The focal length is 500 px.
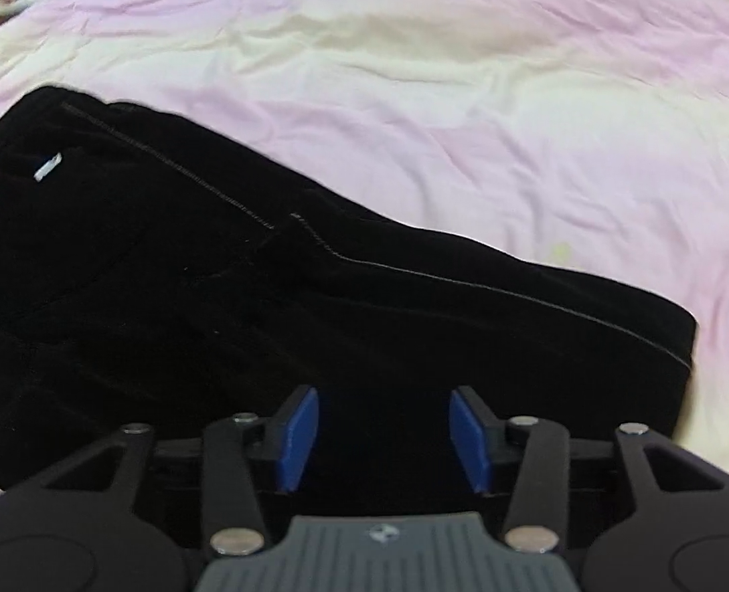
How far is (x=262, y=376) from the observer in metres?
0.273

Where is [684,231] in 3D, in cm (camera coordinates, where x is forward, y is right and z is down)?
(35.8, 26.8, -5.2)

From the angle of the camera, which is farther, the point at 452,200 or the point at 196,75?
the point at 196,75

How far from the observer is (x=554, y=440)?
8.7cm

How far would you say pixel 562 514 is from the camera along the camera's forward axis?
0.063m

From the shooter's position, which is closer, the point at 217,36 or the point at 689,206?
the point at 689,206

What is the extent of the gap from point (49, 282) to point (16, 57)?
66.7 cm

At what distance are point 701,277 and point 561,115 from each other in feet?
0.804

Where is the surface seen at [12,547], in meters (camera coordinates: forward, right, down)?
(0.049, -0.048, 0.034)

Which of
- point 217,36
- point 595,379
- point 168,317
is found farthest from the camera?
point 217,36

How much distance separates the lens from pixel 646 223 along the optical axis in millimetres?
368

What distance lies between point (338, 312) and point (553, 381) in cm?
13.5

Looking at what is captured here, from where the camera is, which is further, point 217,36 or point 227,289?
point 217,36

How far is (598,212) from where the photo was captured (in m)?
0.380

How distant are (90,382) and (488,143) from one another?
390mm

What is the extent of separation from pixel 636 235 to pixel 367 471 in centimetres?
28.5

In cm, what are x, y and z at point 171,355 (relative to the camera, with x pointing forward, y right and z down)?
(28.1, -11.4, 3.6)

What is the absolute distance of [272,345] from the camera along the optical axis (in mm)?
287

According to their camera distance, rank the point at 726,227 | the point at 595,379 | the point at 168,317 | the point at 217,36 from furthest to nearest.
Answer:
the point at 217,36
the point at 726,227
the point at 168,317
the point at 595,379

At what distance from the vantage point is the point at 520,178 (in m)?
0.415

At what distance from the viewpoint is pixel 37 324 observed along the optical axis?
28.6 cm

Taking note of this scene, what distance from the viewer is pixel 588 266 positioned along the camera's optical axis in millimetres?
342

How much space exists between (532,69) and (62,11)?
0.892 metres
